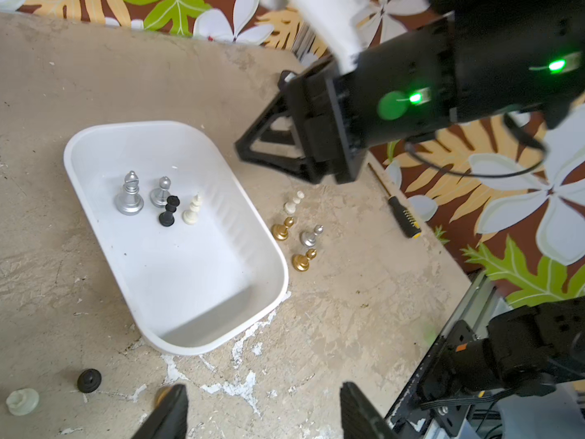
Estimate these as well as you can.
Report fingertip-to-white rounded plastic storage box @ (192, 273) range. (Unit: millimeters) Answer: About 246 millimetres.
